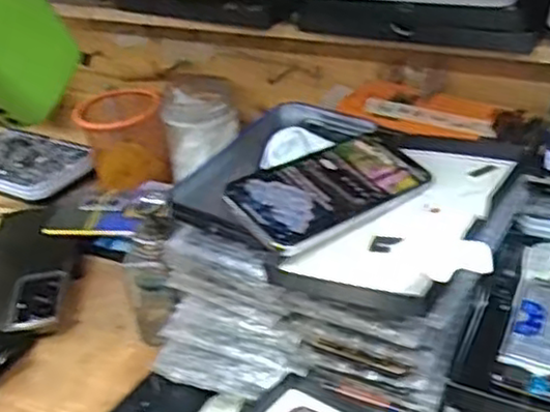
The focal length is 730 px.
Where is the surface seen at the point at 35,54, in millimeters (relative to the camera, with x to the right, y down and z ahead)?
(-119, -76, 373)

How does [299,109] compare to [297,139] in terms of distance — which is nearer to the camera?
[297,139]

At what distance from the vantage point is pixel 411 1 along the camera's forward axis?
0.520 metres

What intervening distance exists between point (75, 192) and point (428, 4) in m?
0.453

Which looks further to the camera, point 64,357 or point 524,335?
point 64,357

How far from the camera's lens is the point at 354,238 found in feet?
1.543

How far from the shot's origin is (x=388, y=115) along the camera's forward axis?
605mm

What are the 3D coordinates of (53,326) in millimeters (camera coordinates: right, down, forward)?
(-185, 101, 627)

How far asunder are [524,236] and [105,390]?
0.343m

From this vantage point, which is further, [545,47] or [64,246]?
[64,246]

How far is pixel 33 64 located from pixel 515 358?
1.083ft

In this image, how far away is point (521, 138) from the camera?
56.5 cm

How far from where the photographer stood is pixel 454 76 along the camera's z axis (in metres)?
0.622

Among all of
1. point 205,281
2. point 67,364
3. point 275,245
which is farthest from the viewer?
point 67,364

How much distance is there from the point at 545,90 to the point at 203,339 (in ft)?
1.091

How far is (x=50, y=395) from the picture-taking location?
56.8cm

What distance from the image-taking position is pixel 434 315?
43.1 cm

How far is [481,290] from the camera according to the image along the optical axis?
1.692ft

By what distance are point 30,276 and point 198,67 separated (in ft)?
0.830

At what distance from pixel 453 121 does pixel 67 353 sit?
0.365 metres

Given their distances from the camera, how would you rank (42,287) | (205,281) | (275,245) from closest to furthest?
(275,245) < (205,281) < (42,287)

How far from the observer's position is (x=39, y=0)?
0.365 meters

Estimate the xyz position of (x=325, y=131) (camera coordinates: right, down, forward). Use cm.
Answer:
(4.2, -6.1, 59.2)
